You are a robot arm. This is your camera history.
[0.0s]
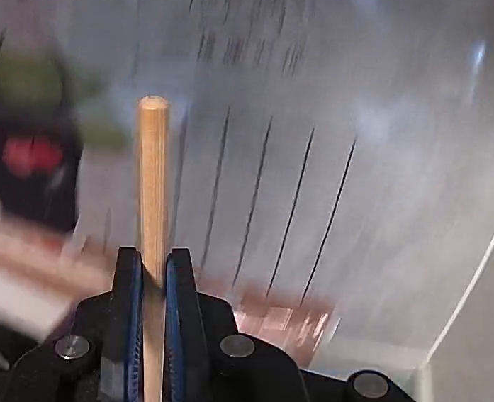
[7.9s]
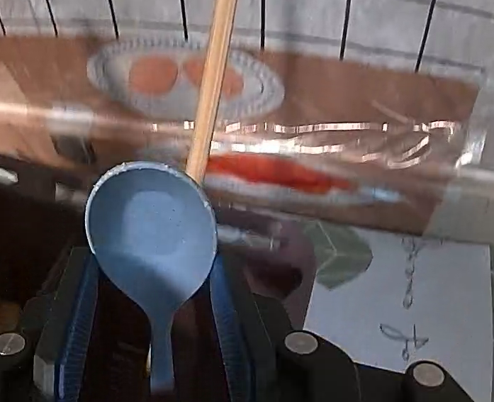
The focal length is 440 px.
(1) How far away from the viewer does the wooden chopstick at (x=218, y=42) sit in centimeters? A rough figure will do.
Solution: Around 13 cm
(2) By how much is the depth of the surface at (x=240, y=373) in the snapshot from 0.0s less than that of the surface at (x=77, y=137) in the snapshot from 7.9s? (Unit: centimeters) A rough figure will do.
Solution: 20 cm
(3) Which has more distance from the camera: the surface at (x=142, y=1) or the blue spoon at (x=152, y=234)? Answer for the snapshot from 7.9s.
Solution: The surface at (x=142, y=1)
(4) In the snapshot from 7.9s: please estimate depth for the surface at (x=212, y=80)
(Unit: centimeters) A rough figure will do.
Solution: Around 14 cm
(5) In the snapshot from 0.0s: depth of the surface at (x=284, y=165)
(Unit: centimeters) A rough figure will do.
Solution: Around 42 cm
